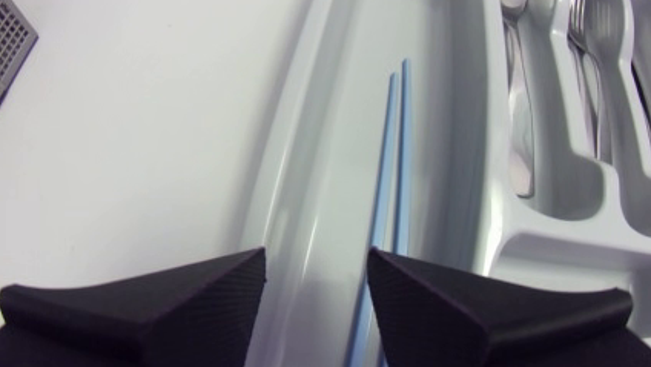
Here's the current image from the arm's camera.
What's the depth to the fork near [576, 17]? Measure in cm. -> 20.3 centimetres.
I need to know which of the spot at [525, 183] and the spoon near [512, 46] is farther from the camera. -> The spoon near [512, 46].
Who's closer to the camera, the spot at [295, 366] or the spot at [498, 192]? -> The spot at [498, 192].
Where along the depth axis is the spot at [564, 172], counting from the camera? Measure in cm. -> 15.2 centimetres.
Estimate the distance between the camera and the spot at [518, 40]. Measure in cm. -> 19.6 centimetres.
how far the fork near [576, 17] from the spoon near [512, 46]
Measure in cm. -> 9.0 centimetres.
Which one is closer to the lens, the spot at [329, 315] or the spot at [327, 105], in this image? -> The spot at [329, 315].
